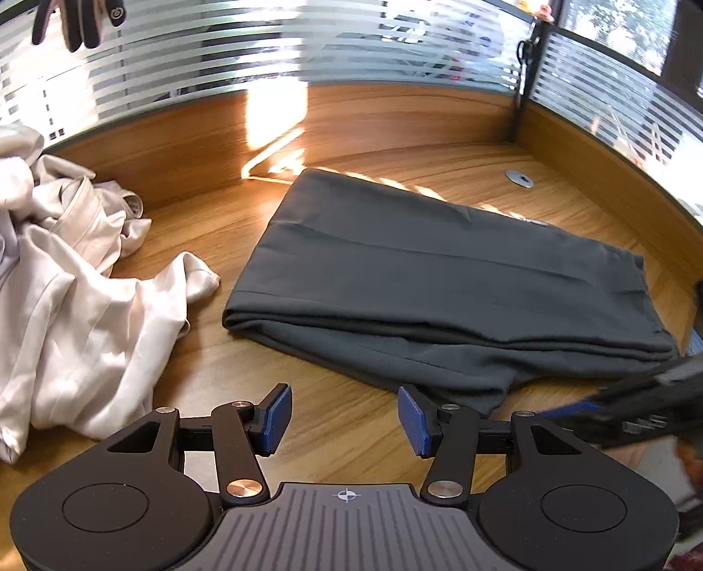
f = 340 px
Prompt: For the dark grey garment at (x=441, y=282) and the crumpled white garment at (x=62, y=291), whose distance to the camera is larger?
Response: the dark grey garment

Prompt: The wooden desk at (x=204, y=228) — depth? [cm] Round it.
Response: ~39 centimetres

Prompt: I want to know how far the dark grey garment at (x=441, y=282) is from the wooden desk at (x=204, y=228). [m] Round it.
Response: ~0.28 metres

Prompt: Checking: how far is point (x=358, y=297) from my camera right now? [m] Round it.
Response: ~0.31 metres

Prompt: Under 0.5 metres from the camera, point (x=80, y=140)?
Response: yes

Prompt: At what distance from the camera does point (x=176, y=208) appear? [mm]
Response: ~415 millimetres

